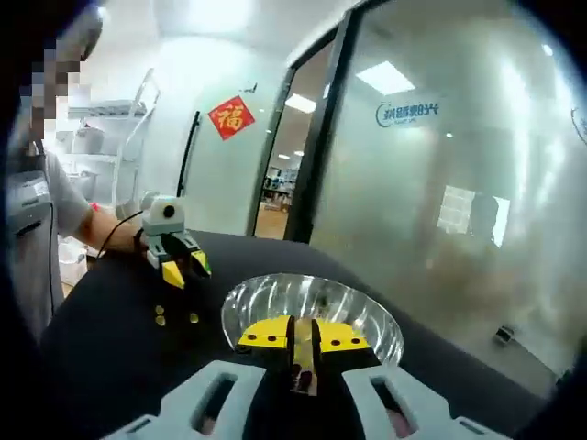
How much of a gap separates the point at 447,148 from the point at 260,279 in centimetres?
50.2

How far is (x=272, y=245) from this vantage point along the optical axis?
0.700m

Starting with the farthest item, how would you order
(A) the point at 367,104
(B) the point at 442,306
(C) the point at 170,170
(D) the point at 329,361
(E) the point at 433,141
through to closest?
(C) the point at 170,170 → (A) the point at 367,104 → (E) the point at 433,141 → (B) the point at 442,306 → (D) the point at 329,361

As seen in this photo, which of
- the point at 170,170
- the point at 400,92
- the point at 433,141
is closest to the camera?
the point at 433,141

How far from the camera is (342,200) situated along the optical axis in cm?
70.8

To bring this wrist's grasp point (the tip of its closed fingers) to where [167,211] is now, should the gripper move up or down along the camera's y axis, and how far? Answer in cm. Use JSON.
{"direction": "up", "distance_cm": 7.9}

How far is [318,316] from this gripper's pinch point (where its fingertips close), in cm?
13.1

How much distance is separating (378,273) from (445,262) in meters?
0.213

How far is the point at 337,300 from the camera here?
0.253 m

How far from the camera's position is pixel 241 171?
1653mm

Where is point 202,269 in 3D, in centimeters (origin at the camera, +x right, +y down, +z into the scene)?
(-15.0, 6.5, 25.5)

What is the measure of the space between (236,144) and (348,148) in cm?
125.1

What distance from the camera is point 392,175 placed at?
516mm

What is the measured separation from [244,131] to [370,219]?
149.6 centimetres

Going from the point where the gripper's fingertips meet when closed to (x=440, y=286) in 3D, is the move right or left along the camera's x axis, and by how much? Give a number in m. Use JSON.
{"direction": "right", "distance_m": 0.311}

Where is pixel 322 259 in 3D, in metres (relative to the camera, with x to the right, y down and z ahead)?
(0.068, 0.122, 0.674)

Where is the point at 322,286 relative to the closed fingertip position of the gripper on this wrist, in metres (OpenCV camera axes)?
(0.017, 0.035, 0.148)

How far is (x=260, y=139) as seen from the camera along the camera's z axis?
163.5 cm

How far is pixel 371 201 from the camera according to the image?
0.581 meters

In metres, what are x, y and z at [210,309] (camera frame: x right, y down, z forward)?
(-0.154, 0.140, 0.274)

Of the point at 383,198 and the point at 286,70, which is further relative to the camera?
the point at 286,70

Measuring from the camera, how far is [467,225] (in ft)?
1.029

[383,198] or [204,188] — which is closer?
[383,198]

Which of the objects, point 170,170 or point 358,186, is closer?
point 358,186

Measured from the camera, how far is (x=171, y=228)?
0.289 meters

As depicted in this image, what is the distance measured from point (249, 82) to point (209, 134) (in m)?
0.648

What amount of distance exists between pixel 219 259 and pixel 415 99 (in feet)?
2.401
